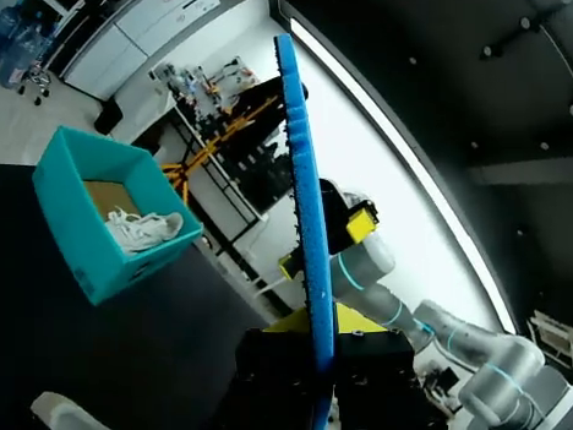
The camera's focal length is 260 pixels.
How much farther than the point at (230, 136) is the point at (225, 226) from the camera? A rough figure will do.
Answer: 0.8 metres
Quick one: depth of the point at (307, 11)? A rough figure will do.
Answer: 2.7 metres
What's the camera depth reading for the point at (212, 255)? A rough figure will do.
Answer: 1.0 metres
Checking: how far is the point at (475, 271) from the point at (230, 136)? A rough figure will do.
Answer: 4.0 metres
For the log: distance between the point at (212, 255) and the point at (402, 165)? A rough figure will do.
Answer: 2.9 metres
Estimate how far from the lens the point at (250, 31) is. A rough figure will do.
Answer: 3.1 metres
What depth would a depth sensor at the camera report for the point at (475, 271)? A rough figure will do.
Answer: 3.2 metres
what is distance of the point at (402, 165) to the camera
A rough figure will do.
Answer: 3.1 metres
